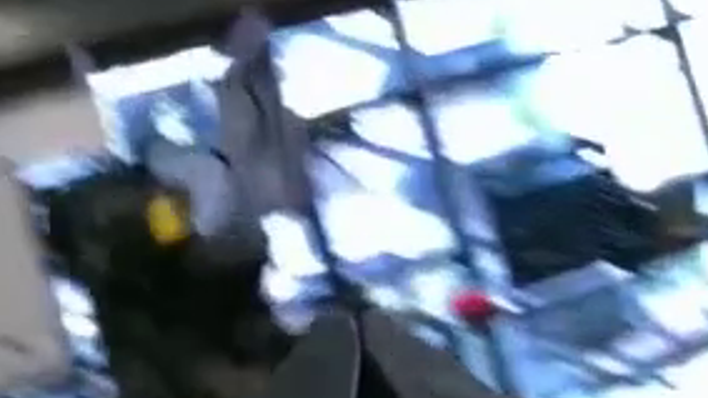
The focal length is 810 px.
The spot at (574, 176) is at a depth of 3.27m.
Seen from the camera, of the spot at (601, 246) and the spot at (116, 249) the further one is the spot at (601, 246).
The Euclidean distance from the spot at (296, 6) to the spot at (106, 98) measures 0.94m.
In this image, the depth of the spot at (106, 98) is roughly 3.39m.
